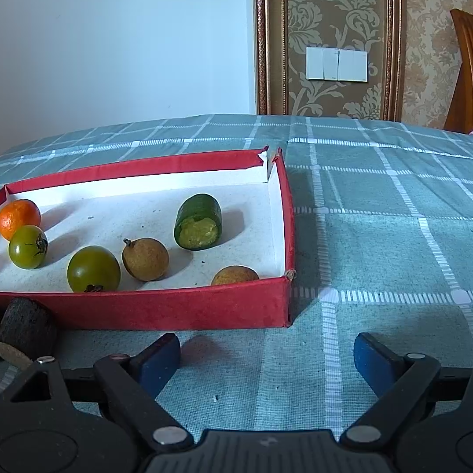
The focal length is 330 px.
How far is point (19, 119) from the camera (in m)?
0.717
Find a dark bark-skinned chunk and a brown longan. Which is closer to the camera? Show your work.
Dark bark-skinned chunk: at (23, 331), depth ≈ 13.1 cm
Brown longan: at (145, 258), depth ≈ 19.4 cm
Compare the depths: 13.1 < 19.4
Closer to the camera: dark bark-skinned chunk
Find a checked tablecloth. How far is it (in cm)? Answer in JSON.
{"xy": [424, 274], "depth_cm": 20.8}
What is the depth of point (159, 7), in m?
0.641
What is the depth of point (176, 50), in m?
0.723
